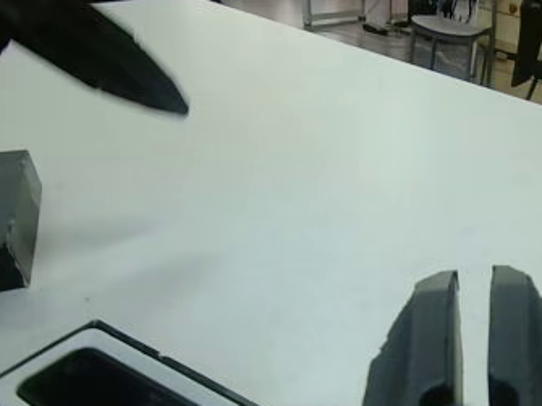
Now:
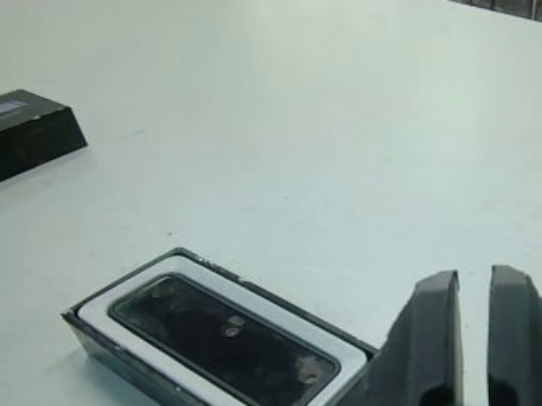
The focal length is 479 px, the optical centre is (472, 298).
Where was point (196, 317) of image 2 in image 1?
[110, 396]
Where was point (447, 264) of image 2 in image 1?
[372, 330]
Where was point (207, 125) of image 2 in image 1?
[133, 179]
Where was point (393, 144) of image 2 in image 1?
[325, 204]
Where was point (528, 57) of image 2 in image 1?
[460, 118]
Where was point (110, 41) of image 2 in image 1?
[33, 82]
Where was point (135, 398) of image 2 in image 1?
out of view
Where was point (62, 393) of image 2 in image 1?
out of view
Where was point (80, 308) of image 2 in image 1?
out of view
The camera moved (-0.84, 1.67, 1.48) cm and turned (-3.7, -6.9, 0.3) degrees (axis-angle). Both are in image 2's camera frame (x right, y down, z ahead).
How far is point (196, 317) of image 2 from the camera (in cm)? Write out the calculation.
In image 1: (110, 396)
Lens distortion: small
Corrected for the turn = (110, 396) rotated by (3.7, 6.9, -0.3) degrees = (197, 359)
Disparity in y = 359 - 317 = 42 px
Pixels from centre = 359 - 298 = 61 px
Depth = (focal length * move down - pixels from centre * move ahead) / disparity = (479 * 1.67 - 61 * 1.48) / 42 = (799.93 - 90.28) / 42 = 709.65 / 42 = 16.9 cm
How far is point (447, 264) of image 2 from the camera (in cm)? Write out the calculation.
In image 1: (372, 330)
Lens distortion: small
Corrected for the turn = (372, 330) rotated by (3.7, 6.9, -0.3) degrees = (431, 299)
Disparity in y = 299 - 264 = 35 px
Pixels from centre = 299 - 298 = 1 px
Depth = (focal length * move down - pixels from centre * move ahead) / disparity = (479 * 1.67 - 1 * 1.48) / 35 = (799.93 - 1.48) / 35 = 798.45 / 35 = 22.8 cm
